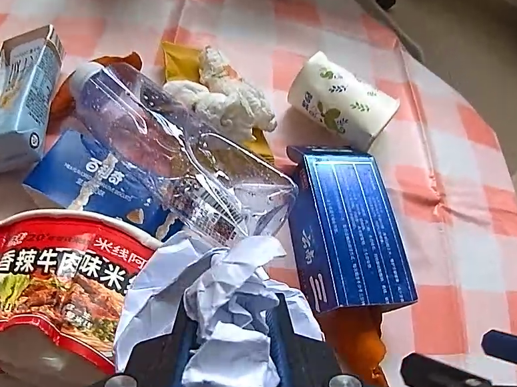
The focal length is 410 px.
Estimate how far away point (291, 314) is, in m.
0.109
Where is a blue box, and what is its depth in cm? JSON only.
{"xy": [350, 258], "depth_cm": 24.6}
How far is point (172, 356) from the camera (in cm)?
8.7
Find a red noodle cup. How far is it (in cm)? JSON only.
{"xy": [50, 273], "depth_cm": 19.6}
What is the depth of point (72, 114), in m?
0.303
